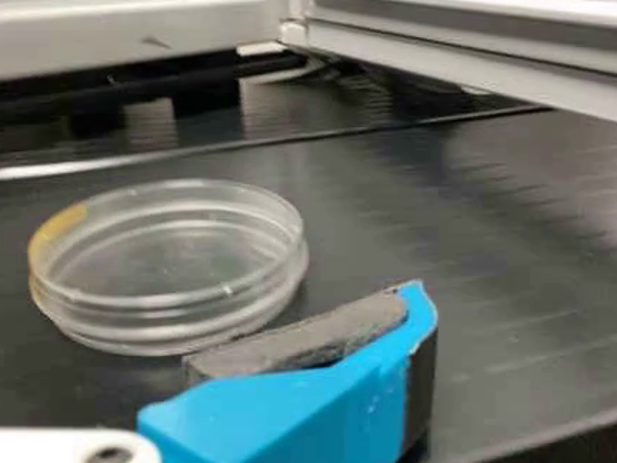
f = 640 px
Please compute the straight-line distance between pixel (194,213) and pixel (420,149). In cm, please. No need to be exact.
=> Approximately 16 centimeters.
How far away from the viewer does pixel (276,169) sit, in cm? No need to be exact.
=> That's 35 centimeters.
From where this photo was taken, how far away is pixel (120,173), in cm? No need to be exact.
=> Roughly 35 centimeters from the viewpoint.
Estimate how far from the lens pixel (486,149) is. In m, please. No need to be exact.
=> About 0.37 meters.
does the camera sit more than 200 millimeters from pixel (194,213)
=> yes
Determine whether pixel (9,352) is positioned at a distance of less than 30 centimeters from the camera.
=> yes
